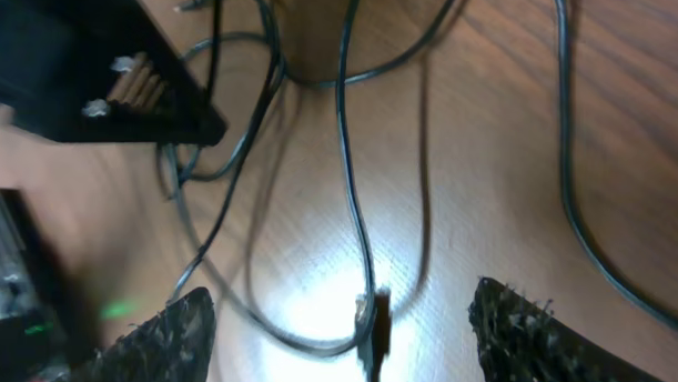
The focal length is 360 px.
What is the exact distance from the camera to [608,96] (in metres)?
0.174

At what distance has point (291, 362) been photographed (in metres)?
0.241

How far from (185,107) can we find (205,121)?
0.045ft

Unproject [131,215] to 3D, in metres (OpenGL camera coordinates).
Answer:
(-0.194, -0.023, -0.332)

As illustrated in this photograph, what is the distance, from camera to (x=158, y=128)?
162 mm

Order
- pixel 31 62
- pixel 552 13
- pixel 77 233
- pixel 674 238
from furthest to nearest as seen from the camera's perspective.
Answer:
1. pixel 77 233
2. pixel 552 13
3. pixel 674 238
4. pixel 31 62

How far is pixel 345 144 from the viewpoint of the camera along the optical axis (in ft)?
0.771

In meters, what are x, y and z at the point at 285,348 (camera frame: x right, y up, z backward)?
(-0.036, -0.106, -0.243)

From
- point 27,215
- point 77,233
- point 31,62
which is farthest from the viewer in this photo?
point 27,215

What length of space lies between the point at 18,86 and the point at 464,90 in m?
0.199

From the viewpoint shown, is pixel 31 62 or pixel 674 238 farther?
pixel 674 238

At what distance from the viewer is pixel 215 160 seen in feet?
0.943

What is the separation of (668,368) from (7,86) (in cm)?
27.4

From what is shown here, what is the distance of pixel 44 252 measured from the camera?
0.390 metres

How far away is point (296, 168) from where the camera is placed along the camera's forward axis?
252 millimetres

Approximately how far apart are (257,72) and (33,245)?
33.1 centimetres

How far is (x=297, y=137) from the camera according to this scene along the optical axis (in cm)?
25.4

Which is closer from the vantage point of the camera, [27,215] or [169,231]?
[169,231]

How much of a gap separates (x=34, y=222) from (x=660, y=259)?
21.94 inches

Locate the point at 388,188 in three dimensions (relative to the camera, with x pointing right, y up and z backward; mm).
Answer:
(30, 2, -221)

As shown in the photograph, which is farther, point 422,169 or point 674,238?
point 422,169

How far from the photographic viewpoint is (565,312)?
175mm

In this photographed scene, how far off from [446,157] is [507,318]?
135 mm
